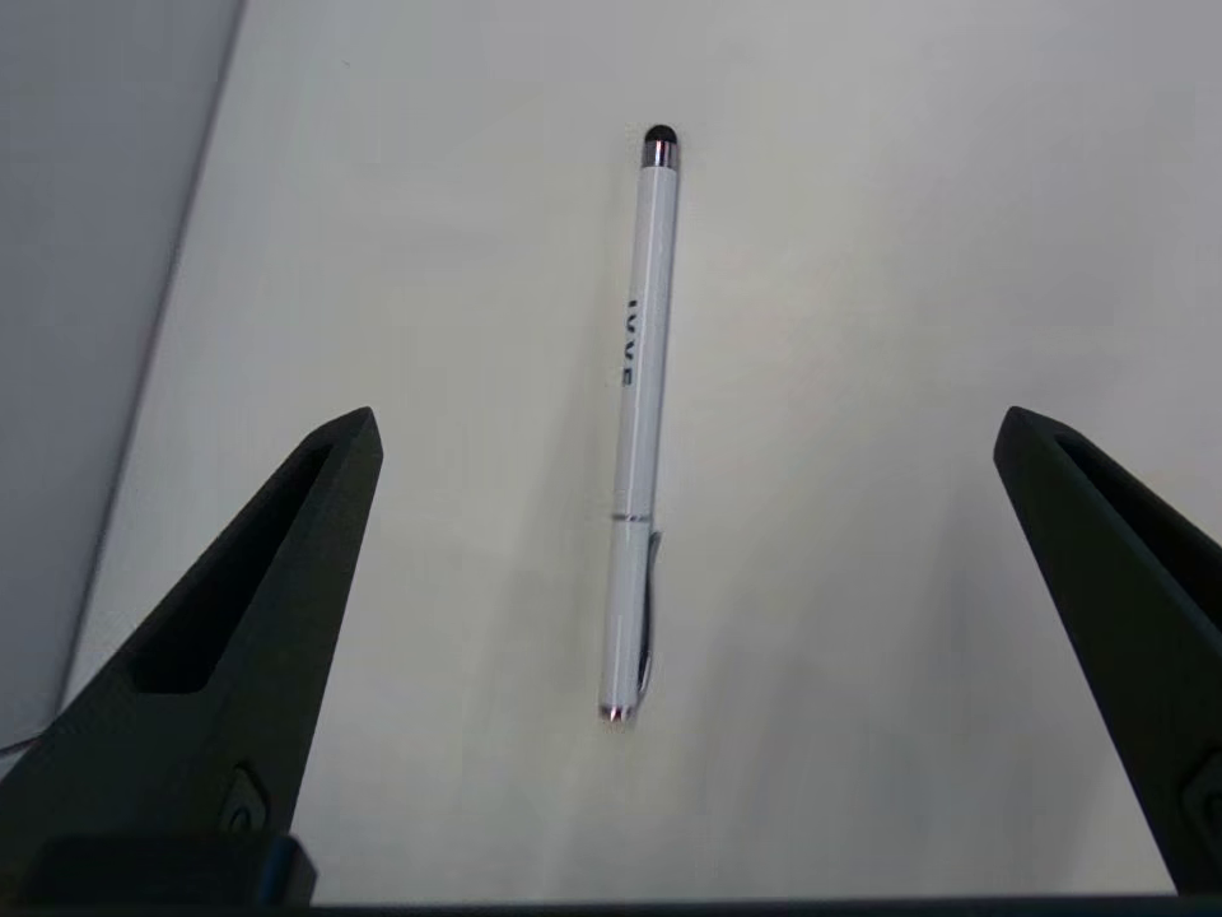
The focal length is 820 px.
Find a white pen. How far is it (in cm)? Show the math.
Pixel: (643, 383)
Edge pixels: (621, 723), (663, 126)
Apparent size = sqrt((663 - 621)**2 + (723 - 126)**2) = 598 px
Physical size ~ 14.3 cm
Depth = focal length * physical size / apparent size = 820 * 14.3 / 598 = 19.6 cm
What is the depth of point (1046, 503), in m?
0.107
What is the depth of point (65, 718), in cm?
6.9
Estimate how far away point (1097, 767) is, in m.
0.177
